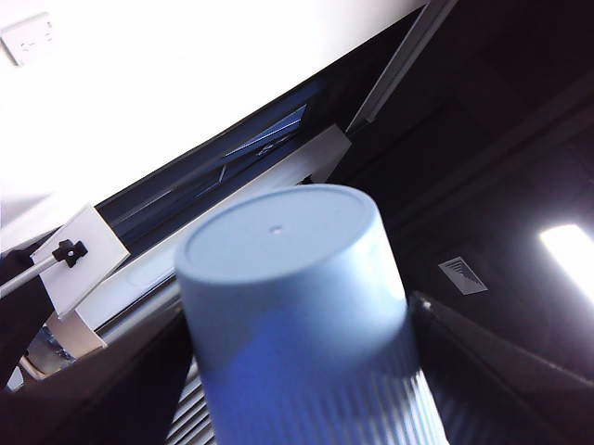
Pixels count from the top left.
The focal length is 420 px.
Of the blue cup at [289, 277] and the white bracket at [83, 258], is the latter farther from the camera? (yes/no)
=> Yes.
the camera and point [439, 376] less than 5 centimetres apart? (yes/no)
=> No.
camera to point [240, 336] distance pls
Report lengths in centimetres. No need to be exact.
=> 10 centimetres.
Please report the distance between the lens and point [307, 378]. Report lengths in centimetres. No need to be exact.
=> 9 centimetres.
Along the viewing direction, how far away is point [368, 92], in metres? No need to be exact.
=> 3.30 metres.
